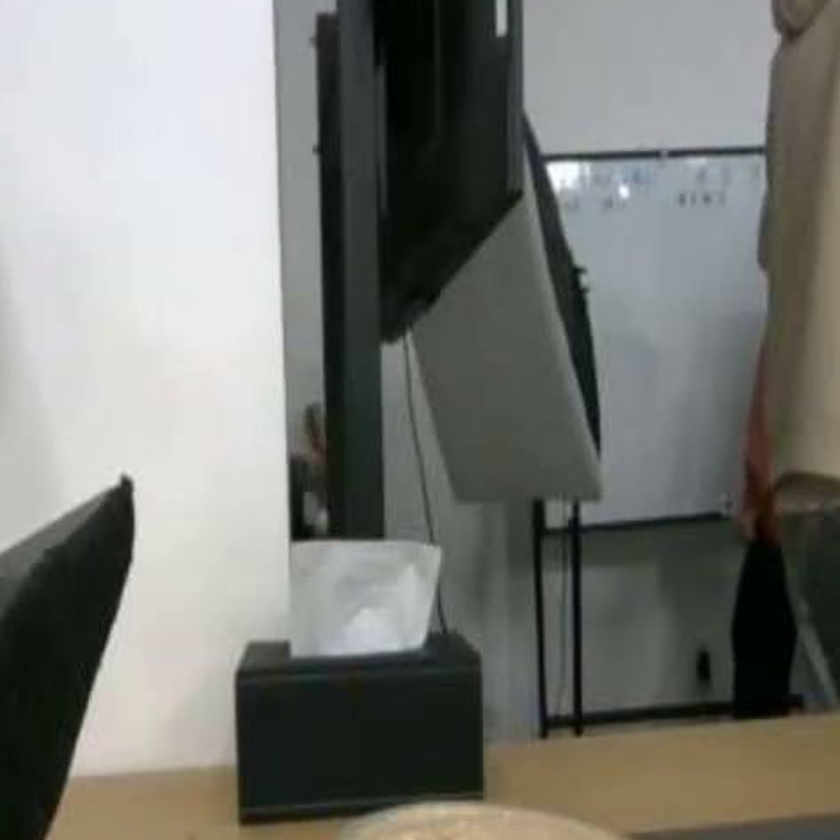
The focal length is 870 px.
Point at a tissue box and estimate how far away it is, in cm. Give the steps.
Position in the image: (341, 736)
Edges: (237, 734), (480, 722)
Size in pixels = √((480 − 237)² + (734 − 722)²) = 243 px
True size ≈ 19.7 cm
Depth = focal length × true size / size in pixels = 870 × 19.7 / 243 = 70.5 cm
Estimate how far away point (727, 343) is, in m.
3.16
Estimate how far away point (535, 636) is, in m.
3.07
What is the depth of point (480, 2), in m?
0.82
